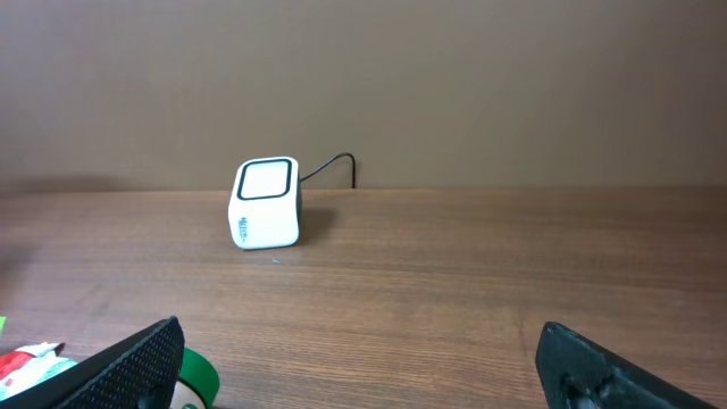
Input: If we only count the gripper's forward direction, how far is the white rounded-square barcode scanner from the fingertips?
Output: approximately 36.9 centimeters
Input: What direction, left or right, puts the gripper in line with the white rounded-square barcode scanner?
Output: left
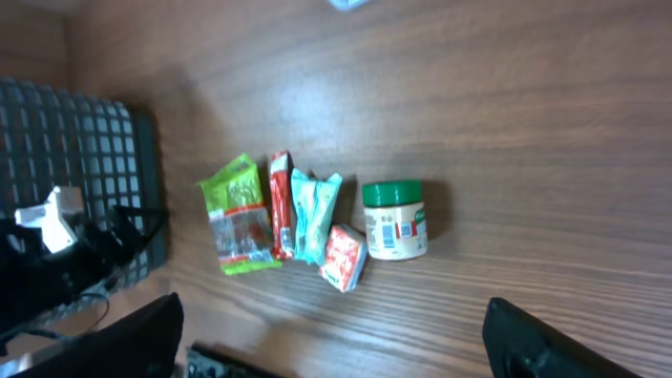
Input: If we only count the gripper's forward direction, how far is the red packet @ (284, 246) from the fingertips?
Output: approximately 32.0 centimeters
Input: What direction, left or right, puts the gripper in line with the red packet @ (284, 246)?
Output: left
